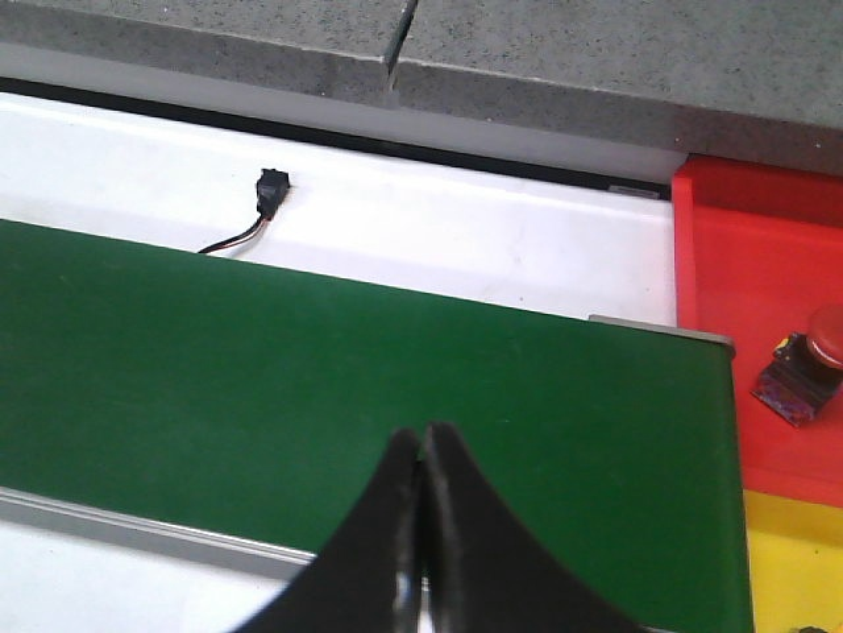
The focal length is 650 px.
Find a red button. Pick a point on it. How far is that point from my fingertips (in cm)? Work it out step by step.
Where the fingertips would meet: pixel (433, 479), depth: about 11.7 cm
Red button: pixel (826, 322), depth: about 35.3 cm
Forward = object depth - fingertip depth = 35.3 - 11.7 = 23.6 cm
Right of the fingertips: about 21.8 cm
Down from the fingertips: about -2.1 cm
Distance = sqrt(forward^2 + right^2 + down^2) = sqrt(23.6^2 + 21.8^2 + (-2.1)^2) = 32.2 cm
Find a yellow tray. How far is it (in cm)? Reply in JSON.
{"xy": [794, 534], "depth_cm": 35.8}
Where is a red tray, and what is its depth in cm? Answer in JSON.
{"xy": [759, 230], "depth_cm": 49.0}
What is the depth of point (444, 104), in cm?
46.3
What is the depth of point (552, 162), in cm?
51.1
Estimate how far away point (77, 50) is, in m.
0.495
